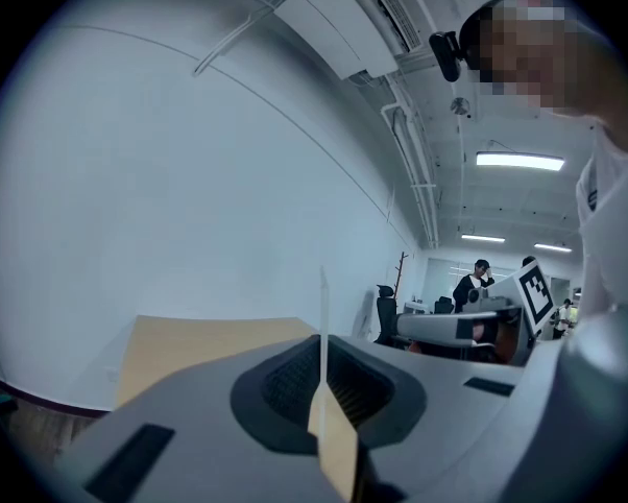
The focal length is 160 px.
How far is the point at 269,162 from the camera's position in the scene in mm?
869

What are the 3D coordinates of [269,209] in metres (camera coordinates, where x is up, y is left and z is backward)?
(0.252, 0.264, -0.909)

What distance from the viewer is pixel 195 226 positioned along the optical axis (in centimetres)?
64.2

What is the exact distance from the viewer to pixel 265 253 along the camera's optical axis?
3.016ft

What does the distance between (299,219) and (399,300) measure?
10.425ft

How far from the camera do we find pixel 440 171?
246.5 centimetres

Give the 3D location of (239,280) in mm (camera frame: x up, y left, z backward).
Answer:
(-156, 412, -819)

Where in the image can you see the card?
[322,313]

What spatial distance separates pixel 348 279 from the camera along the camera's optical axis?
158.8 centimetres

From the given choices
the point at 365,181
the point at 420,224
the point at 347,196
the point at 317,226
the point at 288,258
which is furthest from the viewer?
the point at 420,224

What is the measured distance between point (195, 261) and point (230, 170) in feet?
1.59

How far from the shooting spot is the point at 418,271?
14.186 feet

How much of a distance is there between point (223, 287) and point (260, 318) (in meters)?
0.32

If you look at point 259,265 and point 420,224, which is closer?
point 259,265

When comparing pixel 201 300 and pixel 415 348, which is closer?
pixel 415 348

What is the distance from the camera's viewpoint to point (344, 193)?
1398 millimetres

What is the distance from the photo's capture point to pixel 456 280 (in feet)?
11.79

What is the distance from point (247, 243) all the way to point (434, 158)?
11.193 ft
